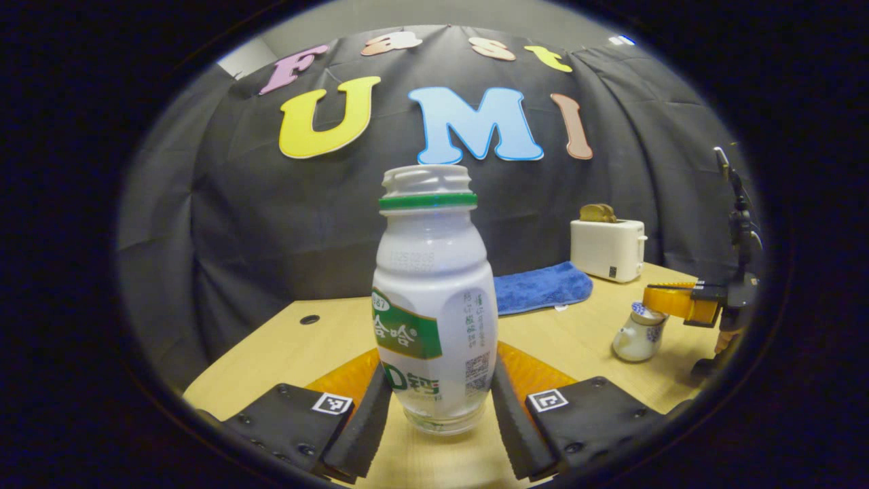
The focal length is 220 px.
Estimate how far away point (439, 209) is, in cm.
7.4
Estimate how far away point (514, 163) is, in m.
0.549
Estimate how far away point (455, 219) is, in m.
0.078
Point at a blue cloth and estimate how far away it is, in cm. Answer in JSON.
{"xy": [553, 286], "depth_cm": 40.5}
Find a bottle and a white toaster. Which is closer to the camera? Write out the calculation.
Bottle: pixel (432, 294), depth ≈ 7.2 cm
White toaster: pixel (607, 243), depth ≈ 43.0 cm
Depths: 7.2 < 43.0
Closer: bottle
